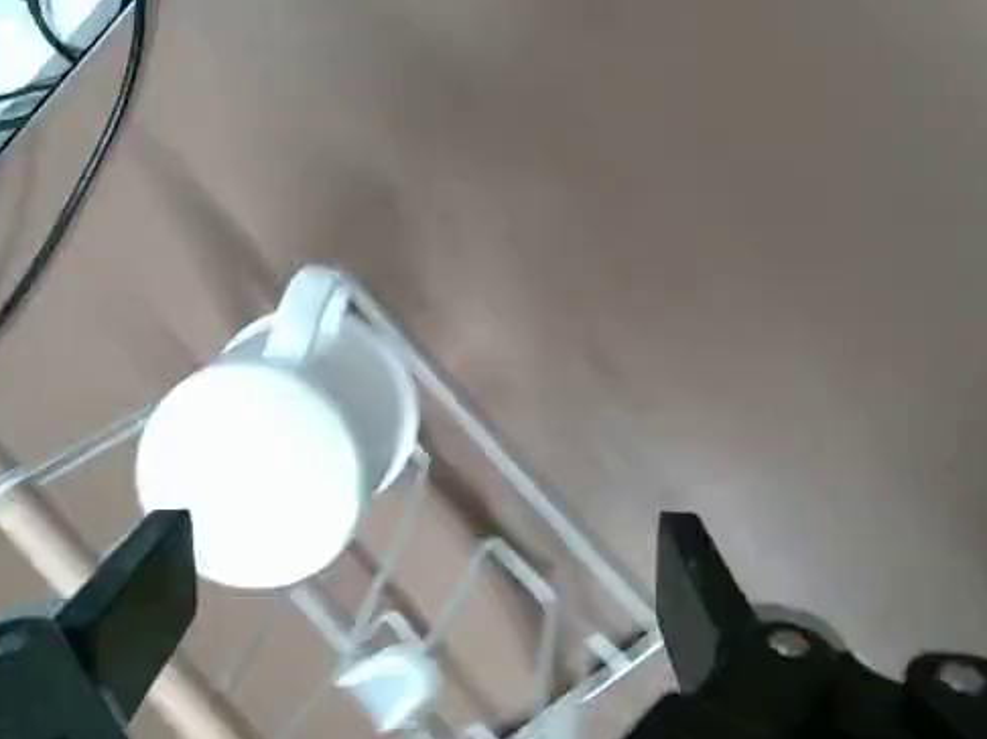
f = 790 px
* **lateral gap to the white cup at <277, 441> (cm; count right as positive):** -4.7
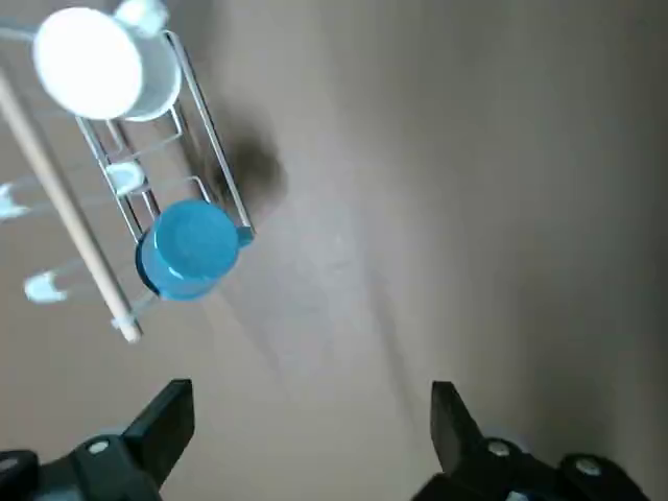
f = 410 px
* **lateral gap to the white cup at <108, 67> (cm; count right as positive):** -13.7
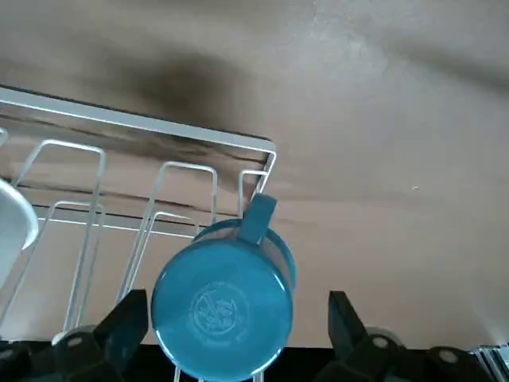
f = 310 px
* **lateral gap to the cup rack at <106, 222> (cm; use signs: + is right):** -14.7
